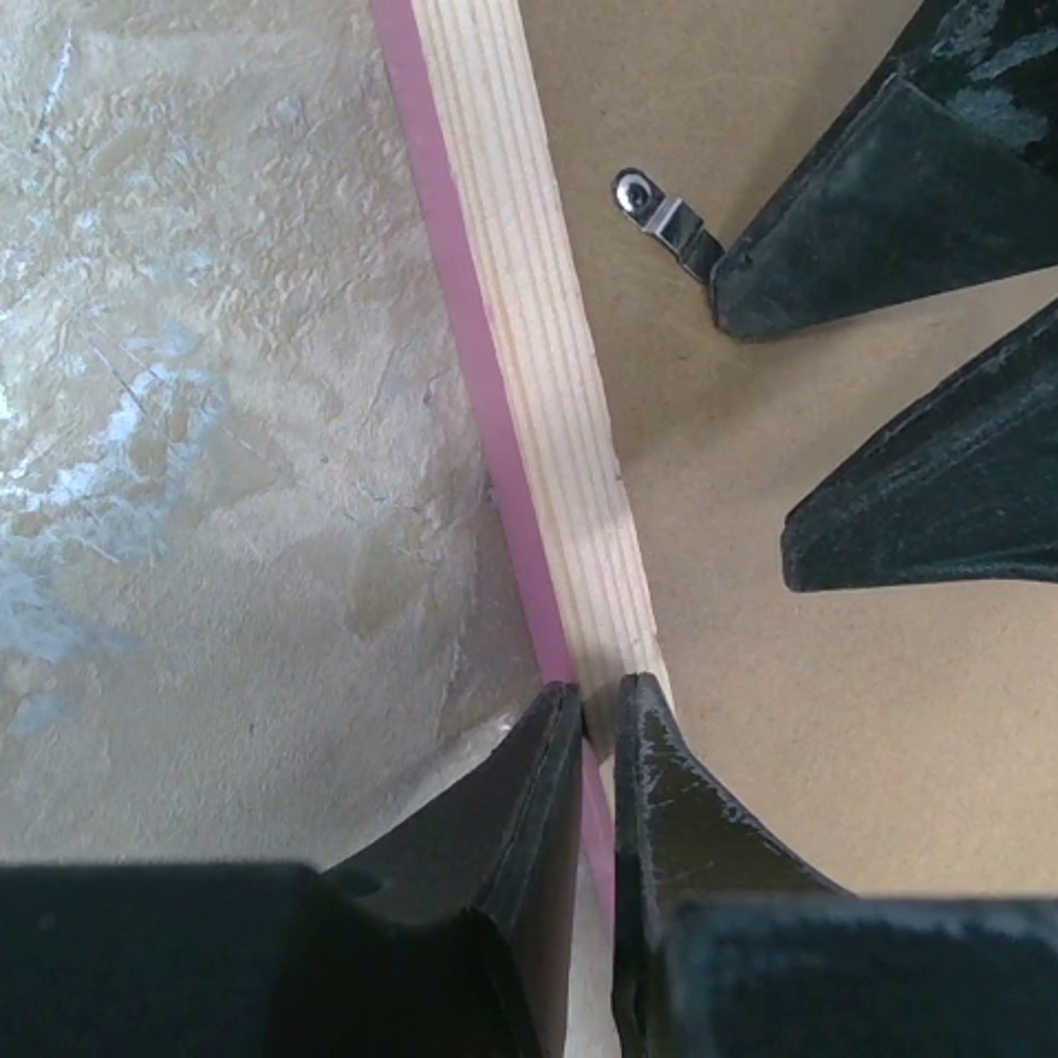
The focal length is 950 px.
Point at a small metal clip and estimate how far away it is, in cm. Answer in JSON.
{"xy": [662, 214], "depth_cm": 15.4}
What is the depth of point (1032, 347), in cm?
9.8
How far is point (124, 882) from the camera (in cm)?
3.3
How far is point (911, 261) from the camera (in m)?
0.152
